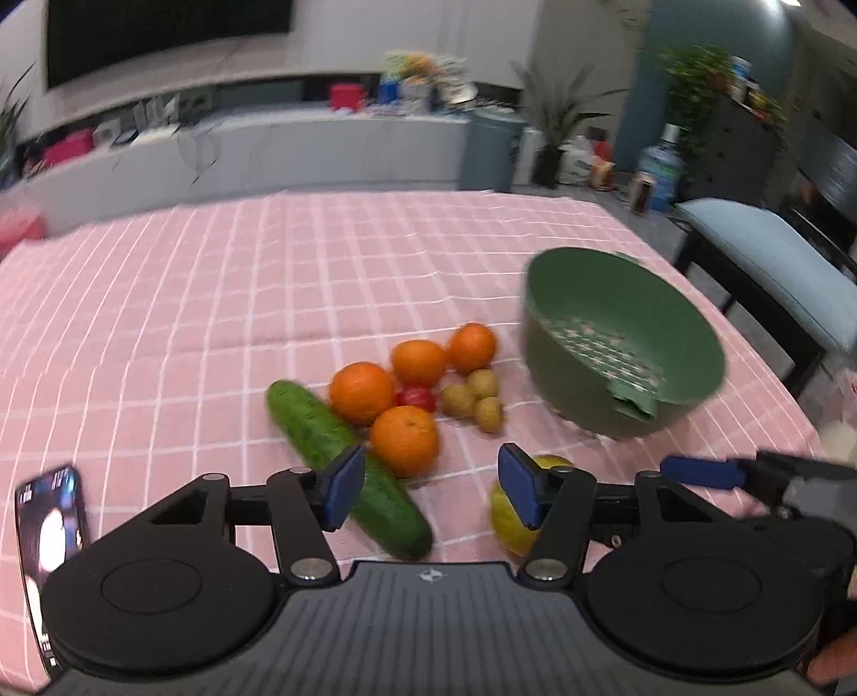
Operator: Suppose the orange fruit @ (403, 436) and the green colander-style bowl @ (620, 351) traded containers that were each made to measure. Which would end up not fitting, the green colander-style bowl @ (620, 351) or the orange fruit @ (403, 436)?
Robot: the green colander-style bowl
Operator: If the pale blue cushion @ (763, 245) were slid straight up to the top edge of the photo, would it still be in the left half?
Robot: no
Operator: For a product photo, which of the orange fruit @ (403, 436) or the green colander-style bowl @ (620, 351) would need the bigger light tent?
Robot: the green colander-style bowl
